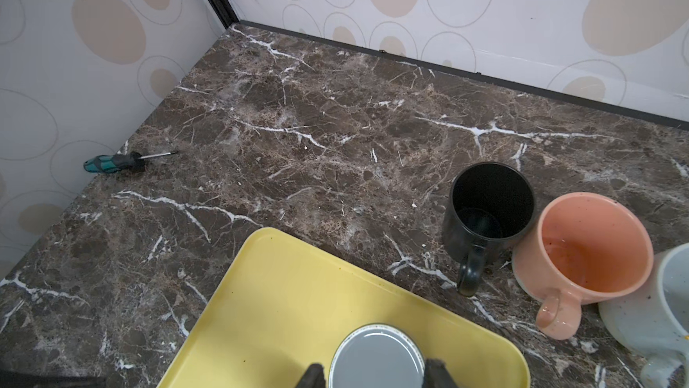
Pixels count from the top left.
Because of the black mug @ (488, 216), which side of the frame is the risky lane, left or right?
right
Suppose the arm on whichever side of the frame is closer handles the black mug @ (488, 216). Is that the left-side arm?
no
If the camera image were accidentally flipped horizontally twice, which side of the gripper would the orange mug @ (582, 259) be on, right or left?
right
